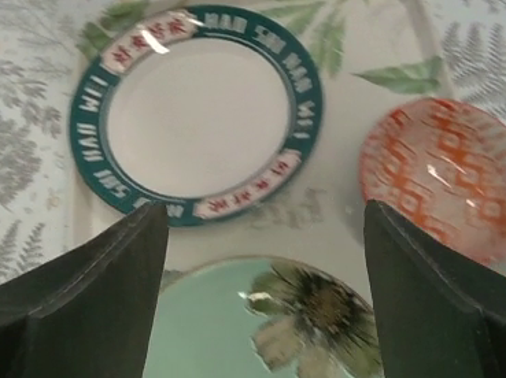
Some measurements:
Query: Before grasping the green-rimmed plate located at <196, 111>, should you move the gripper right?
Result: No
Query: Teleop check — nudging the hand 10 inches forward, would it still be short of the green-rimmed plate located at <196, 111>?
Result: No
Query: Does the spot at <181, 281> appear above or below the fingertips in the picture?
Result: Below
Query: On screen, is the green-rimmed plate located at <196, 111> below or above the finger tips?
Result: Above
